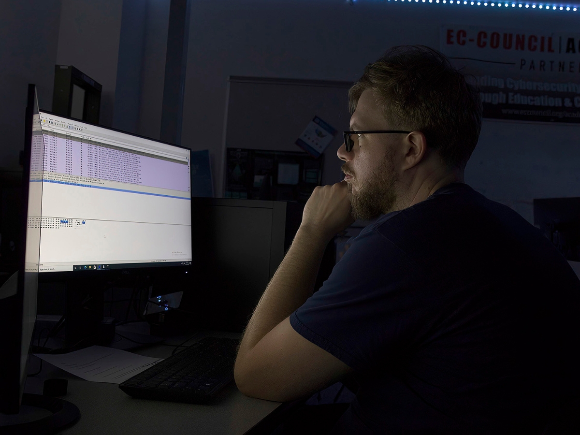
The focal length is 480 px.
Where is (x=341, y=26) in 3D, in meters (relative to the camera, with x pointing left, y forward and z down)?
(-0.41, 3.82, -1.52)

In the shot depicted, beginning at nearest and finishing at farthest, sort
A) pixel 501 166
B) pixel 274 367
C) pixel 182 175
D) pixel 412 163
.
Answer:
pixel 274 367
pixel 412 163
pixel 182 175
pixel 501 166

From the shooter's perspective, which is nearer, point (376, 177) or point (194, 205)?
point (376, 177)

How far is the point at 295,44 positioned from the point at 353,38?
18.5 inches

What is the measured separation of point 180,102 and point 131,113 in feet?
1.67

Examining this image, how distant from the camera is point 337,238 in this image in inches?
88.6

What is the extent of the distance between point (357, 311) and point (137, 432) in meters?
0.36

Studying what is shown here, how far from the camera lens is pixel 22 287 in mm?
508

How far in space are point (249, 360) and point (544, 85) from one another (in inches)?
151

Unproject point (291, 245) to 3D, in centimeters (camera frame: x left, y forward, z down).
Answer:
(0, 110, 7)

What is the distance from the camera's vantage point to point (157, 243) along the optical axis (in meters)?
1.24

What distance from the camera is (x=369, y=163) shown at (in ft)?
3.34

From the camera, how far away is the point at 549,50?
378 cm

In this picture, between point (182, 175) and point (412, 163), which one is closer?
point (412, 163)

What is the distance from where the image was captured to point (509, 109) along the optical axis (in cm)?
378

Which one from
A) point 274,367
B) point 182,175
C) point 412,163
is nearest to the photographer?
point 274,367

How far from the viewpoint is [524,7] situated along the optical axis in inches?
150

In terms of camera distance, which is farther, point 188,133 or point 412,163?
point 188,133

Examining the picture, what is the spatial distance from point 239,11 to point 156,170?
303 centimetres

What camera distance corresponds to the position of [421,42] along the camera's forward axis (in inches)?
150

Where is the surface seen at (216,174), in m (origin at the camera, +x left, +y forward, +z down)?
(0.59, 3.86, -0.35)

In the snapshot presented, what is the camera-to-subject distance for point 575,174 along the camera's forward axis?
3.72m

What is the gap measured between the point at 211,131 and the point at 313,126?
32.5 inches
